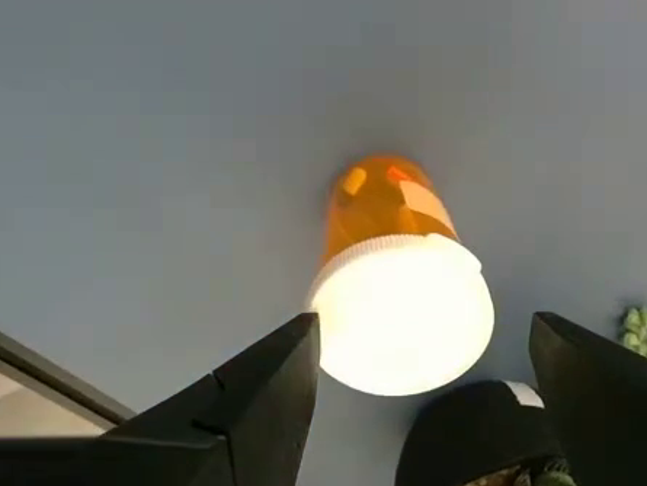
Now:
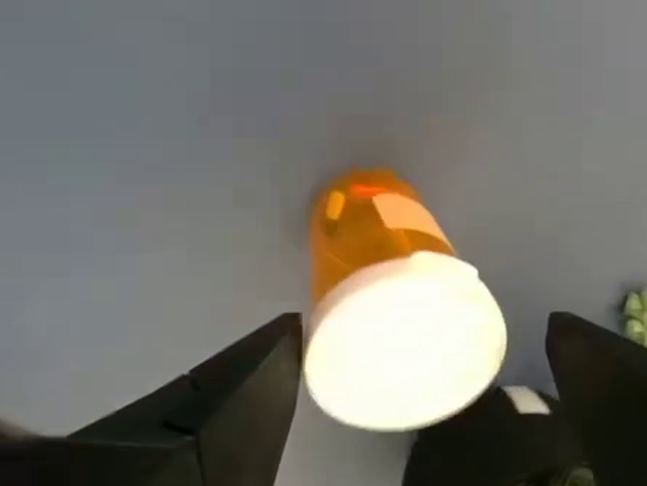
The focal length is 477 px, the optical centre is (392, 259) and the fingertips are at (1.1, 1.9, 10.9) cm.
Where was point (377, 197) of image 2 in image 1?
[397, 180]
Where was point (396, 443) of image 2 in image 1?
[395, 420]
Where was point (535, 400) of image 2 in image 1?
[533, 395]
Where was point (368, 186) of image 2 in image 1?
[386, 169]
